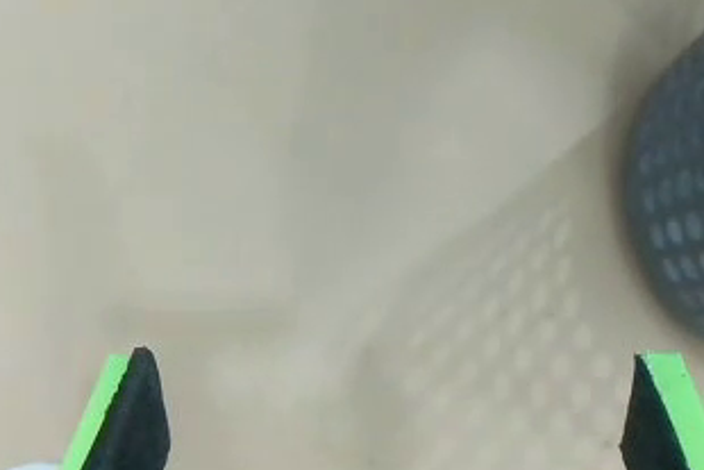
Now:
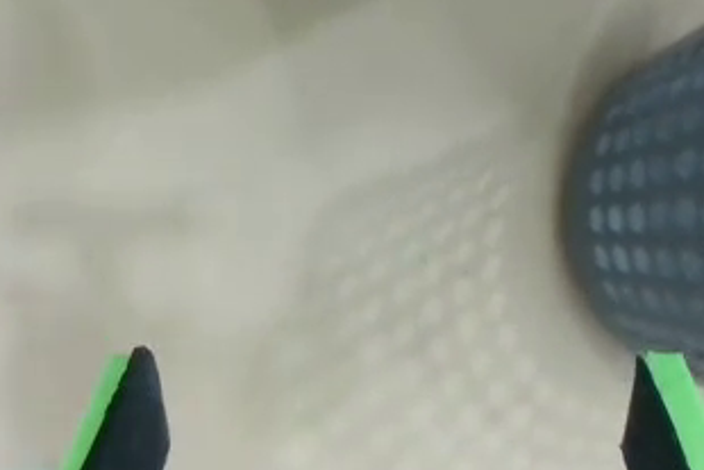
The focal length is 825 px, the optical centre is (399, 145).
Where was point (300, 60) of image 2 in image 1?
[343, 153]
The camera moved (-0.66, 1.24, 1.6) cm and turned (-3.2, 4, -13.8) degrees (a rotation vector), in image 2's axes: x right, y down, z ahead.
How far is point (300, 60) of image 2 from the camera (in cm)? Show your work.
In image 1: (343, 153)
Lens distortion: small
Corrected for the turn = (343, 153) rotated by (3.2, -4, 13.8) degrees = (290, 87)
Parallax in y = 87 - 60 = 27 px
Pixels from centre = 87 - 145 = -58 px
Depth = (focal length * move down - pixels from centre * move ahead) / parallax = (825 * 1.24 - (-58) * 1.6) / 27 = (1023 - (-92.8)) / 27 = 1115.8 / 27 = 41.3 cm
